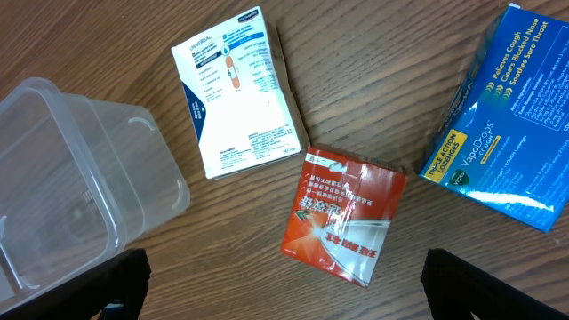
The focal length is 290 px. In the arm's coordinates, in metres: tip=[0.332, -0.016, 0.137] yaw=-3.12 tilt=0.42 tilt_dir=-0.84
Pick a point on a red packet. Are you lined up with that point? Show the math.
Red packet: pixel (350, 190)
Going straight down, the gripper lands at: (328, 189)
Gap right in the picture: about 0.016 m
Gap up in the picture: about 0.001 m
Picture right, in the arm's axes = (cos(yaw), sin(yaw)) = (cos(-3.12), sin(-3.12)) = (-1.000, -0.022)
Picture up, in the arm's axes = (-sin(yaw), cos(yaw)) = (0.022, -1.000)
Move = gap right * picture right + gap up * picture up = 0.016 * (-1.000, -0.022) + 0.001 * (0.022, -1.000) = (-0.016, -0.001) m
New position = tip + move = (0.332, -0.016) + (-0.016, -0.001) = (0.316, -0.017) m
Distance to move = sqrt((-0.016)^2 + (-0.001)^2) = 0.016 m
Lined up (within 0.02 m)? 0.016 < 0.02, so yes
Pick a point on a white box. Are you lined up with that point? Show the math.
White box: pixel (229, 61)
Going straight down, the gripper lands at: (328, 189)
Gap right in the picture: about -0.073 m
Gap up in the picture: about 0.092 m
Picture right, in the arm's axes = (cos(yaw), sin(yaw)) = (cos(-3.12), sin(-3.12)) = (-1.000, -0.022)
Picture up, in the arm's axes = (-sin(yaw), cos(yaw)) = (0.022, -1.000)
Move = gap right * picture right + gap up * picture up = -0.073 * (-1.000, -0.022) + 0.092 * (0.022, -1.000) = (0.075, -0.090) m
New position = tip + move = (0.332, -0.016) + (0.075, -0.090) = (0.407, -0.106) m
Distance to move = sqrt(0.075^2 + (-0.090)^2) = 0.117 m
Lined up (within 0.02 m)? 0.117 >= 0.02, so no
